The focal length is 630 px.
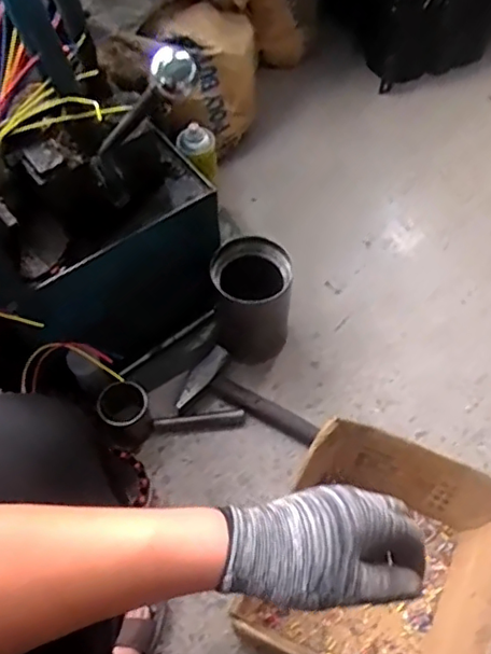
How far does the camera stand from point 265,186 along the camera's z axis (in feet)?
3.95

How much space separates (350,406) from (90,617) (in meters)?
0.65

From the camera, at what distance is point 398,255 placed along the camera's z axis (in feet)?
3.72

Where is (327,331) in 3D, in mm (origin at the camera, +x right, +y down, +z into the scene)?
(137, 10, 1046)

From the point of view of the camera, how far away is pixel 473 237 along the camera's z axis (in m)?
1.17

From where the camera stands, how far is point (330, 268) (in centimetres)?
111.5

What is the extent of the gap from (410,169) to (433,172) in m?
0.05

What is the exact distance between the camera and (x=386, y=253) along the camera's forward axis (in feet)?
3.73

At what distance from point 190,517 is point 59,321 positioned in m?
0.49

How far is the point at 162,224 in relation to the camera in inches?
33.32

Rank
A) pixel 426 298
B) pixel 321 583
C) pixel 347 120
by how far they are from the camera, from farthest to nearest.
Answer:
pixel 347 120 > pixel 426 298 > pixel 321 583

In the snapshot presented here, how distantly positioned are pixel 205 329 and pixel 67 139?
1.241 ft

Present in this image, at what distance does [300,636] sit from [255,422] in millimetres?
316

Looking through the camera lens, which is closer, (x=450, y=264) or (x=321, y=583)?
(x=321, y=583)

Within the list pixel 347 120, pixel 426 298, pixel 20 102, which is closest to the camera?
pixel 20 102

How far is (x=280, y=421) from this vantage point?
0.96 m

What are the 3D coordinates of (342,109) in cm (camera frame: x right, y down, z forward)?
(19.6, -42.9, 131.3)

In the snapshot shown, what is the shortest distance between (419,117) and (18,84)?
0.88 metres

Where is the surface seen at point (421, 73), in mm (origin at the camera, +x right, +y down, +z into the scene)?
(371, -526, 1388)

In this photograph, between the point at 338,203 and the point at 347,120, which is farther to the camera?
the point at 347,120

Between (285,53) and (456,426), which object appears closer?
(456,426)

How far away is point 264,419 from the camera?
961mm

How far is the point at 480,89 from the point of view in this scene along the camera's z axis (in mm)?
1394
